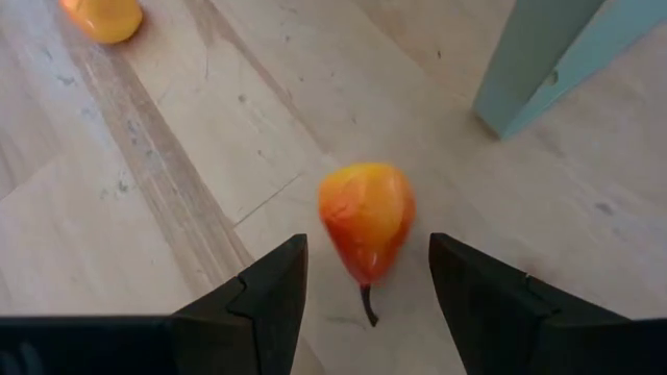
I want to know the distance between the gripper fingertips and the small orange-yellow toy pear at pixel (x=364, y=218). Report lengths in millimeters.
14
